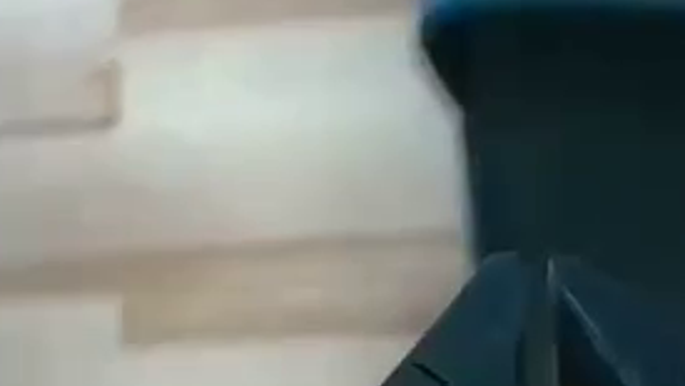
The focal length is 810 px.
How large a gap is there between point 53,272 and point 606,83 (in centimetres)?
15.3

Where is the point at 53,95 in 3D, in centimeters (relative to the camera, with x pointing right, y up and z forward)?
(-7.7, 2.7, 23.7)

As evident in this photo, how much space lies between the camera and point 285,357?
8.35 inches

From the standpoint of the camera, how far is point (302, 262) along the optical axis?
8.34 inches

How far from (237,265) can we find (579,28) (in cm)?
10.4

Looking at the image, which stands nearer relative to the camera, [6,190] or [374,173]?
[374,173]

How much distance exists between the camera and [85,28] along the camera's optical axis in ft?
0.770

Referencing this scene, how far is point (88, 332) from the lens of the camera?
22.9cm

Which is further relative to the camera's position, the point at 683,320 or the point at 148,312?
the point at 148,312

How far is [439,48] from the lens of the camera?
19.7 cm

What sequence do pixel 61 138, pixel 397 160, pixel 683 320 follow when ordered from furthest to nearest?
pixel 61 138 → pixel 397 160 → pixel 683 320

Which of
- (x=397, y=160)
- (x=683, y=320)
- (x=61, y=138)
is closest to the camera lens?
(x=683, y=320)

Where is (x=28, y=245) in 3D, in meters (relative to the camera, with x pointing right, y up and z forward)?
(-0.083, -0.014, 0.236)

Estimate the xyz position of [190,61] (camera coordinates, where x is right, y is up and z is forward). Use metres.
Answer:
(-0.039, 0.035, 0.224)

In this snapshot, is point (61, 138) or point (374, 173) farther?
point (61, 138)

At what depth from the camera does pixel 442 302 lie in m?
0.200

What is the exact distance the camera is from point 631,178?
7.31 inches

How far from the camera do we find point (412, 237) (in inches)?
8.00

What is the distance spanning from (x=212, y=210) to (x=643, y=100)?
0.370 feet

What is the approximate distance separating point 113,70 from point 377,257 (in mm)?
89

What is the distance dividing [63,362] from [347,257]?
0.082m

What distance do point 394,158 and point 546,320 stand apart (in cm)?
11.0

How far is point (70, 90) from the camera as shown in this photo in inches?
9.25
